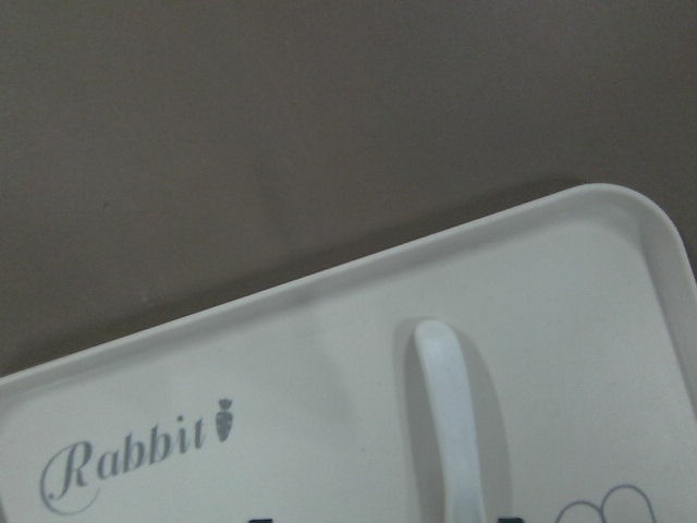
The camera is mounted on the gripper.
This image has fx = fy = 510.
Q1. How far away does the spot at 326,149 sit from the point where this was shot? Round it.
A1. The spot at 326,149 sits about 21cm away.

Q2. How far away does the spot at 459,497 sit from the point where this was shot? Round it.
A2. The spot at 459,497 sits about 21cm away.

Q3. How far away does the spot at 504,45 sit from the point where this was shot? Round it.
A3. The spot at 504,45 sits about 21cm away.

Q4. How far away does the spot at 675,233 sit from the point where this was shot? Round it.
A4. The spot at 675,233 sits about 20cm away.

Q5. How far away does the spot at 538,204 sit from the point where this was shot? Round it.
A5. The spot at 538,204 sits about 20cm away.

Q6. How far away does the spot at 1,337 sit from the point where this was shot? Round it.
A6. The spot at 1,337 sits about 21cm away.

